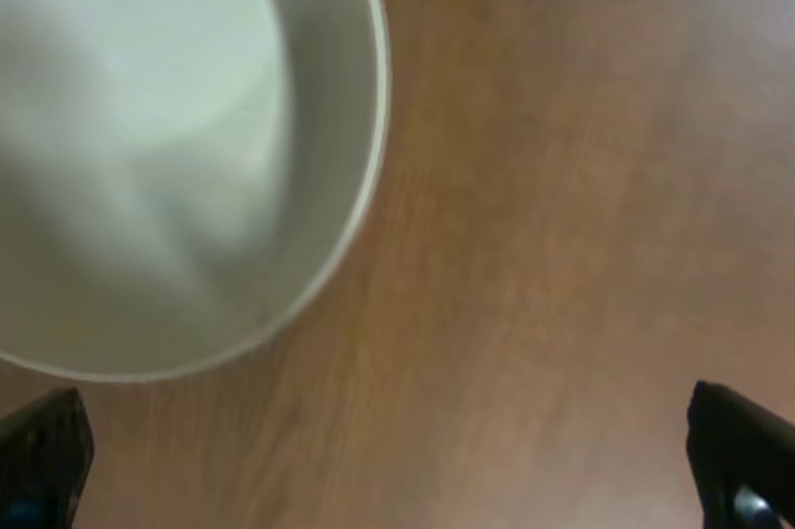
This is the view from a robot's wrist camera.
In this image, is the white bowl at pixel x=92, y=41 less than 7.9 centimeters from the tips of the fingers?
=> No.
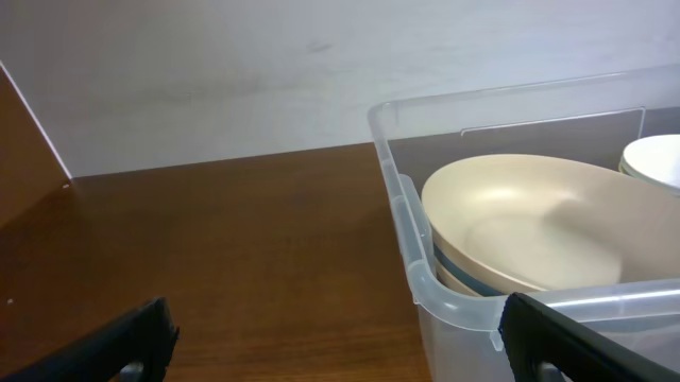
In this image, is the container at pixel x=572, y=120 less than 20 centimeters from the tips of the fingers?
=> No.
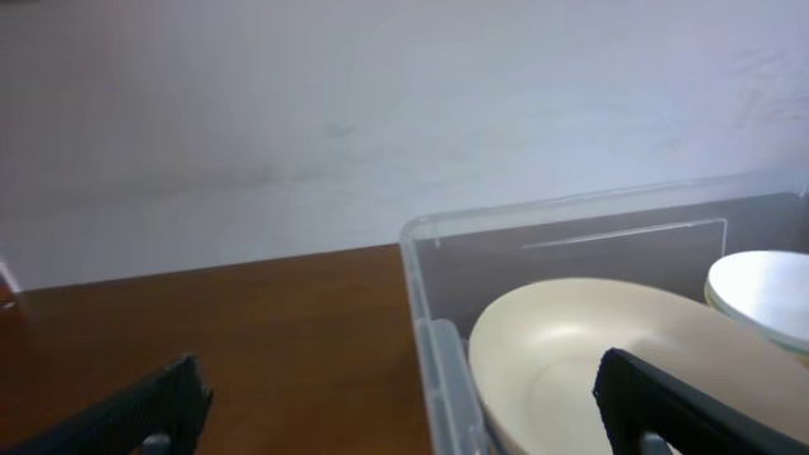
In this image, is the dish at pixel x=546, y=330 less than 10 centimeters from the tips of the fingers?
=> No.
